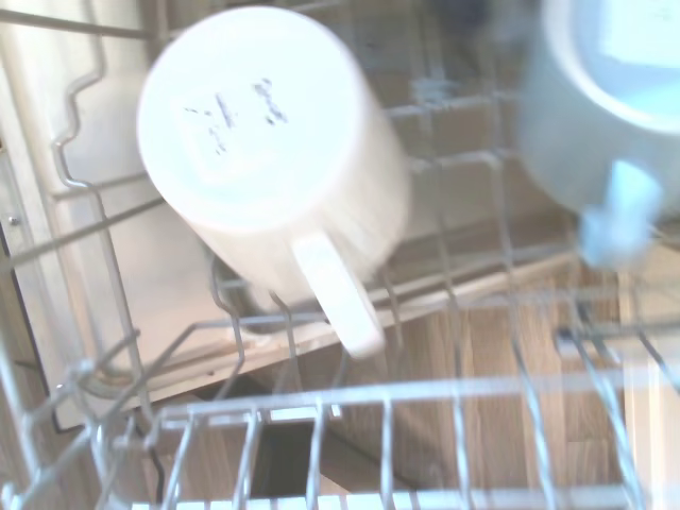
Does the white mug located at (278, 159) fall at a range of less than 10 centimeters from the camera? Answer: no
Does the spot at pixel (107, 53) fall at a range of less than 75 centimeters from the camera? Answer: yes
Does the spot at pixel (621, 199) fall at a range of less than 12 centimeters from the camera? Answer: no
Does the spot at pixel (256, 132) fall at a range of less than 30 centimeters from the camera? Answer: yes
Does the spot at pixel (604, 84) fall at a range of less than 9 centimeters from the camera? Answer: no
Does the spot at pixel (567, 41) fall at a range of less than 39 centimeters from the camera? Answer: yes
